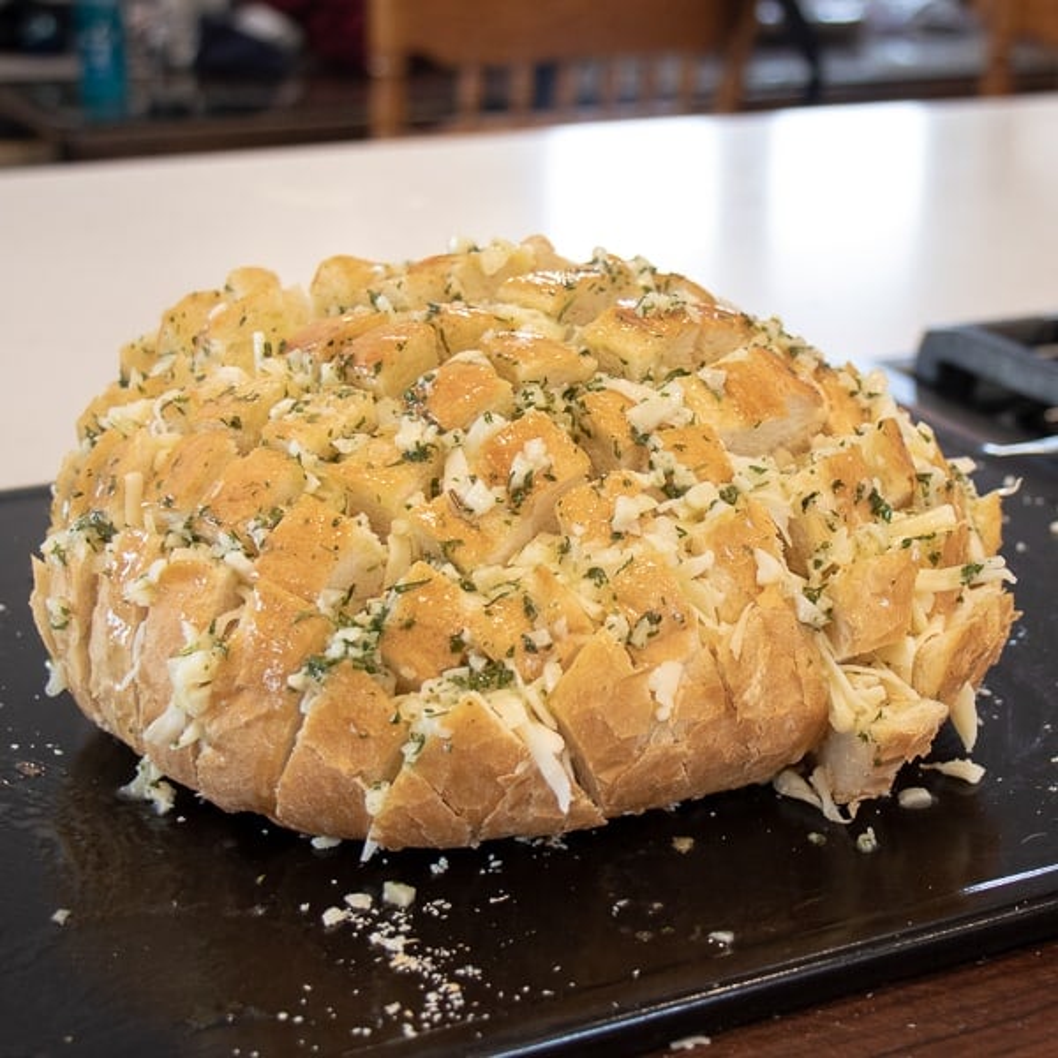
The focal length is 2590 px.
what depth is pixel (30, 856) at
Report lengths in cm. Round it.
63 cm

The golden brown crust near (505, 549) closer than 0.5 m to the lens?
no

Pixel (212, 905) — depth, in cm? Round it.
61 cm

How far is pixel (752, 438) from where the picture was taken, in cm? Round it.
67 cm

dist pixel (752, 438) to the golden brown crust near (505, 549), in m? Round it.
0.08 m

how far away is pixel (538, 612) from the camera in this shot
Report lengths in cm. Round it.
62 cm

